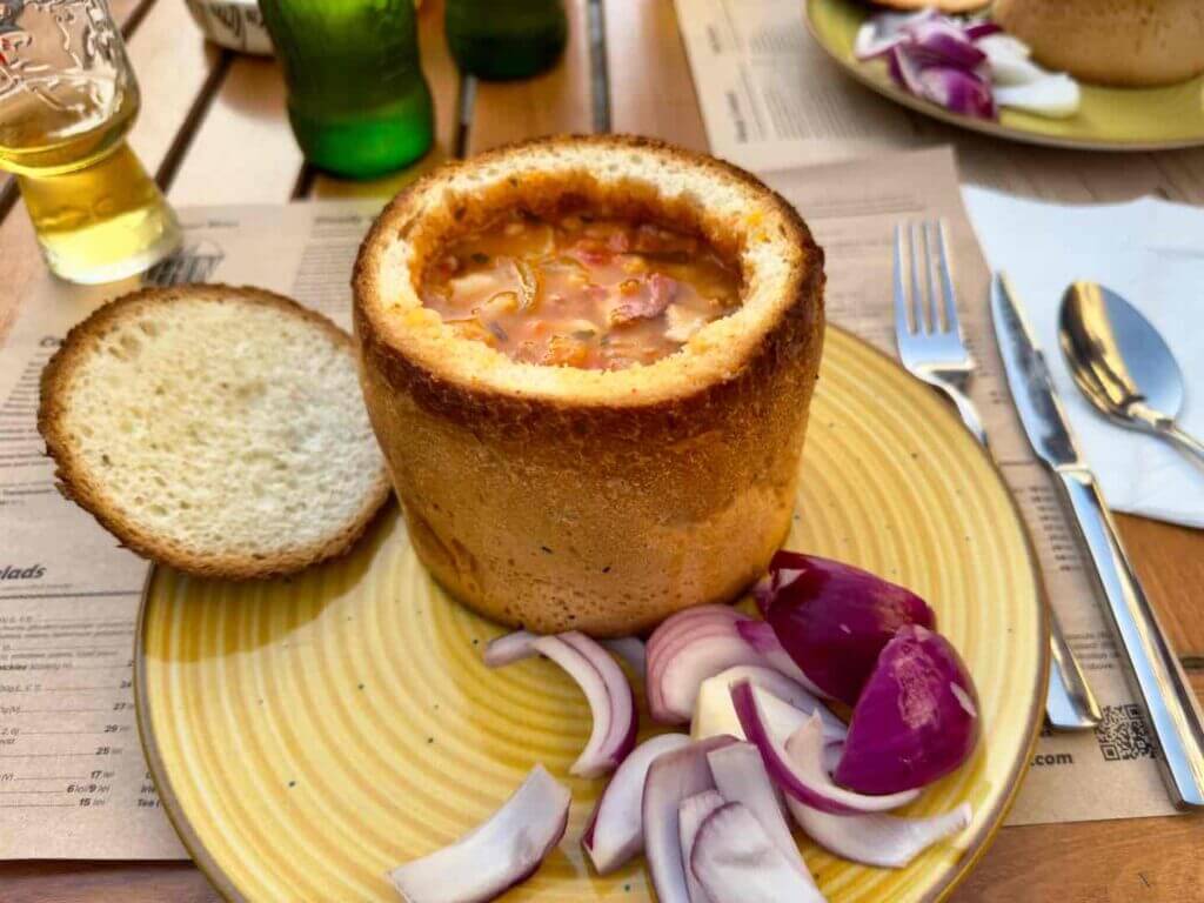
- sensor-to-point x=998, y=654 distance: 37.8cm
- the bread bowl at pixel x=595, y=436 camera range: 34.3cm
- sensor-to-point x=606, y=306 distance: 39.1cm
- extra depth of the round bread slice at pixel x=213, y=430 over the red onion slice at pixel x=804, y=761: 9.4cm
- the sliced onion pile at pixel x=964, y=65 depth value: 60.3cm
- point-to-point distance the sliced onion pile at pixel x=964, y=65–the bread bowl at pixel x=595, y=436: 34.5cm
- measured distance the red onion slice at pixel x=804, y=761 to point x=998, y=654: 6.9cm
